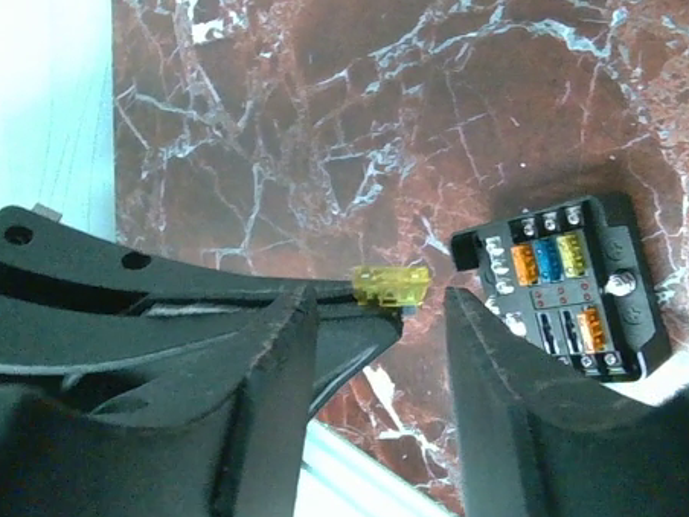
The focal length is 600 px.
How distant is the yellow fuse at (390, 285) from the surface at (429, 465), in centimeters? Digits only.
27.6
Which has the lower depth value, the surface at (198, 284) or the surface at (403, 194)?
surface at (198, 284)
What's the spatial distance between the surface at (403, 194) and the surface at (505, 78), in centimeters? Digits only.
10.0
